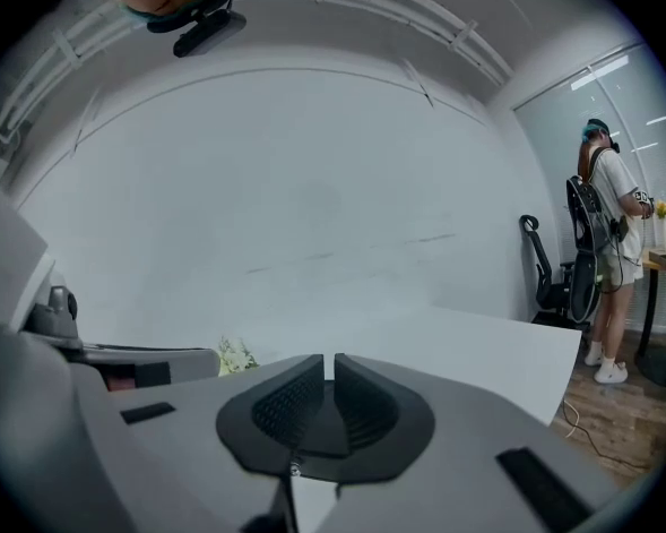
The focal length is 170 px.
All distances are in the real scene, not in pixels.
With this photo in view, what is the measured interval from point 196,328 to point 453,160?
1530 millimetres

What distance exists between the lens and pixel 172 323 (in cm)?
43.3

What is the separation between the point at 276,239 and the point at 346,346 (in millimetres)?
415

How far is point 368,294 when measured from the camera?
0.629m

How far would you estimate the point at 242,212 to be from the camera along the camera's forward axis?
1.713ft

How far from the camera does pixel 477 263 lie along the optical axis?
2.726 ft

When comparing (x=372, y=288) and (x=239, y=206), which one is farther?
(x=372, y=288)

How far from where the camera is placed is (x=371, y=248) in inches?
25.25

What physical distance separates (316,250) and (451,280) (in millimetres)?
681

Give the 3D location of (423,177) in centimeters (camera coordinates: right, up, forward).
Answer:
(44.9, 44.3, 74.6)

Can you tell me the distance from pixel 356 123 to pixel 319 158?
0.299m

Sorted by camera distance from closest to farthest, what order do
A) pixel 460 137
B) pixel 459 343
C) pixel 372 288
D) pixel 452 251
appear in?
1. pixel 459 343
2. pixel 372 288
3. pixel 452 251
4. pixel 460 137

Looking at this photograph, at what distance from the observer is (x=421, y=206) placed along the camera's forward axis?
725 mm

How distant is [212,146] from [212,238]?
14.69 inches

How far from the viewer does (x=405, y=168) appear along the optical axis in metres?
0.718

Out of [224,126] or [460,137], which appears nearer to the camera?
[224,126]

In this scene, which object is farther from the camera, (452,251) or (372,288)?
(452,251)

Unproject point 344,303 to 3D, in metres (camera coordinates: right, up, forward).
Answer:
(0.041, -0.134, 0.602)

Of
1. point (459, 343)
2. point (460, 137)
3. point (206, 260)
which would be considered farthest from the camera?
point (460, 137)

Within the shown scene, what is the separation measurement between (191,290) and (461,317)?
0.929 metres

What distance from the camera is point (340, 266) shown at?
60.5 centimetres

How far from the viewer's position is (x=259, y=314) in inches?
20.60

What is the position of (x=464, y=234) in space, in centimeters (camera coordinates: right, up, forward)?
(71.6, 17.6, 80.5)
